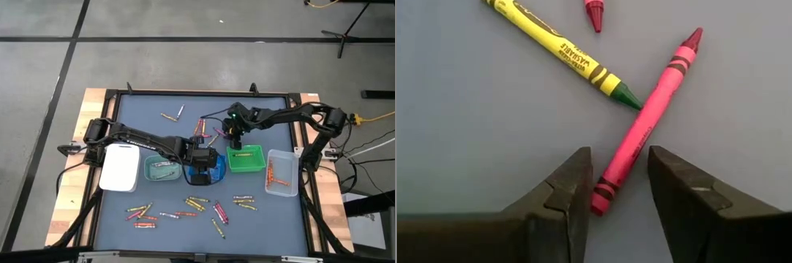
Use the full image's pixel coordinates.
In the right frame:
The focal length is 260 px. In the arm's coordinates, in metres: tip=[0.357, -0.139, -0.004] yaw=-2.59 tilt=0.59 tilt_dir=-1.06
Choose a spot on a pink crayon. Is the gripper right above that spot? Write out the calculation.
Pink crayon: at (647, 127)
Spot straight below the gripper: (619, 162)
Gap right in the picture ≈ 0.011 m
Gap up in the picture ≈ 0.014 m
Picture right, in the arm's axes = (cos(yaw), sin(yaw)) = (cos(-2.59), sin(-2.59)) = (-0.852, -0.524)
Picture up, in the arm's axes = (-sin(yaw), cos(yaw)) = (0.524, -0.852)
Move = gap right × picture right + gap up × picture up = 0.011 × (-0.852, -0.524) + 0.014 × (0.524, -0.852) = (-0.002, -0.018) m
Target = tip + move = (0.357, -0.139) + (-0.002, -0.018) = (0.355, -0.157) m
Distance to move = √((-0.002)² + (-0.018)²) = 0.018 m
Lined up (within 0.02 m)? 0.018 < 0.02, so yes
